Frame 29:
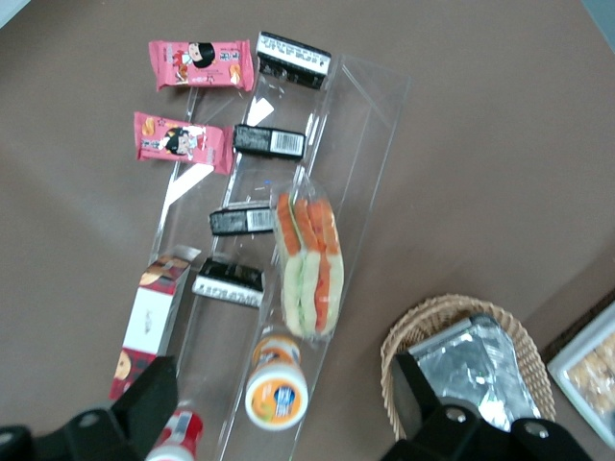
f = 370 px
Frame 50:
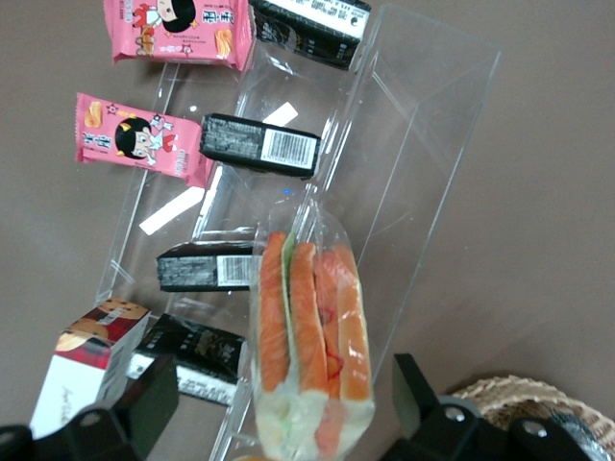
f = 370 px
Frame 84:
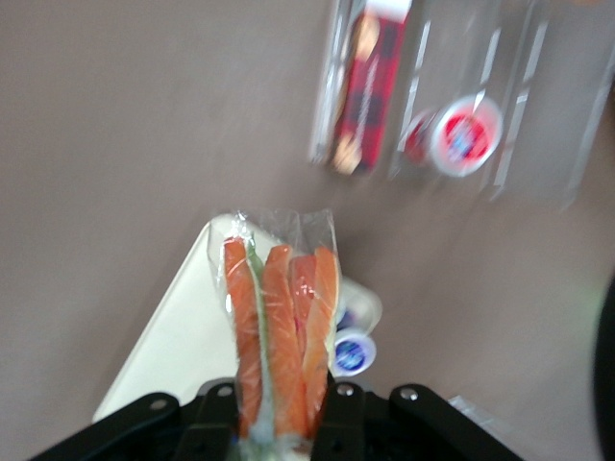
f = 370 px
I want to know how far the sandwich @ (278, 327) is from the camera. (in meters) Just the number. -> 0.140
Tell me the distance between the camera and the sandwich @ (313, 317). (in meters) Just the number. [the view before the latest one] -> 0.162
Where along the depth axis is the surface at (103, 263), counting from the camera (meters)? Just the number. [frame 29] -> 0.520
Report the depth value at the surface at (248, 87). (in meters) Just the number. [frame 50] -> 0.362
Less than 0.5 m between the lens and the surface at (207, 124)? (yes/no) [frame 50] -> yes
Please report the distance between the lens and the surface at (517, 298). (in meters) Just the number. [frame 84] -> 0.533
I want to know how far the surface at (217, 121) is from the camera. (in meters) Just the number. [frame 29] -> 0.506
